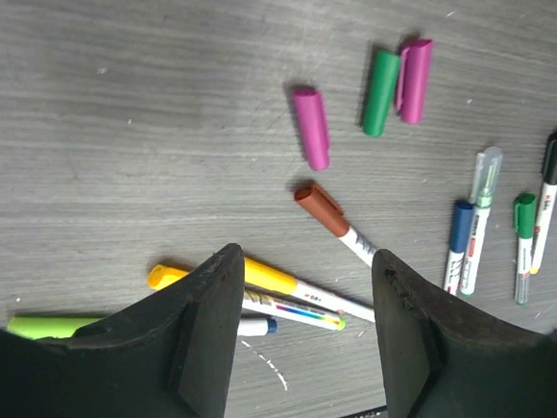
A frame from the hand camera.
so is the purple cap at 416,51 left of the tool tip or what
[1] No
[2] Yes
[1] No

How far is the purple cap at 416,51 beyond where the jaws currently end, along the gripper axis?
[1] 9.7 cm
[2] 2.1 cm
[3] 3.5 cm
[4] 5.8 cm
[1] 9.7 cm

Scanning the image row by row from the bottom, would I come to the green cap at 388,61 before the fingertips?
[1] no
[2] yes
[1] no

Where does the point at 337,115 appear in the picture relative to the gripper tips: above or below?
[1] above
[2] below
[1] above

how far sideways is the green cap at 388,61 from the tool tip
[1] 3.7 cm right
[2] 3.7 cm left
[1] 3.7 cm right

